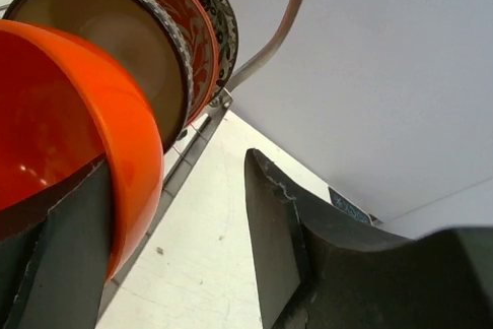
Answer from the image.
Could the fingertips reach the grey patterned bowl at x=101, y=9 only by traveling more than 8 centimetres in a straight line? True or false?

True.

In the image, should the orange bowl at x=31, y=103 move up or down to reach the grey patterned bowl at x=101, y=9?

Up.

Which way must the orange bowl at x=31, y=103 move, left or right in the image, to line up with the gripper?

Right.

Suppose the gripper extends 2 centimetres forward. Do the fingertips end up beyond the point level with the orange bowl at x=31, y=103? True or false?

False.

